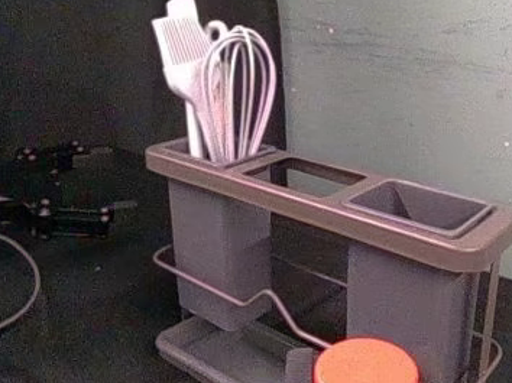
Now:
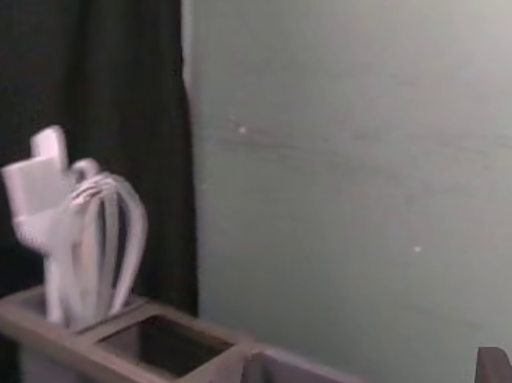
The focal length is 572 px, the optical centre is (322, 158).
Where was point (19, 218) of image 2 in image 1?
[166, 68]
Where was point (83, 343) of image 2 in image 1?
[231, 173]
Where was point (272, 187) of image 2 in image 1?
[360, 86]
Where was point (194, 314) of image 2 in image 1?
hidden
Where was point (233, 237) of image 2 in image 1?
[321, 137]
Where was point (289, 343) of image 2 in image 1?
hidden
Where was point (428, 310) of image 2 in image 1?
out of view
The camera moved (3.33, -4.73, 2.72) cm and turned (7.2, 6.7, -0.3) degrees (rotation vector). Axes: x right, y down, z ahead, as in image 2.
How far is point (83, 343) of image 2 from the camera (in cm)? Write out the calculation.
Same point in image 1: (231, 173)
Lens distortion: small
Corrected for the turn = (231, 173) rotated by (-7.2, -6.7, 0.3) degrees = (159, 246)
Disparity in y = 246 − 343 = -97 px
Pixels from centre = 246 − 158 = 88 px
Depth = (focal length × move down − pixels from centre × move ahead) ÷ disparity = (572 × (-4.73) − 88 × 2.72) ÷ (-97) = (-2705.56 − 239.36) ÷ (-97) = -2944.92 ÷ (-97) = 30.4 cm
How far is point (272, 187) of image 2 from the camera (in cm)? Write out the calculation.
Same point in image 1: (360, 86)
Lens distortion: small
Corrected for the turn = (360, 86) rotated by (-7.2, -6.7, 0.3) degrees = (293, 158)
Disparity in y = 158 − 187 = -29 px
Pixels from centre = 158 − 158 = 0 px
Depth = (focal length × move down − pixels from centre × move ahead) ÷ disparity = (572 × (-4.73) − 0 × 2.72) ÷ (-29) = (-2705.56 − 0) ÷ (-29) = -2705.56 ÷ (-29) = 93.3 cm
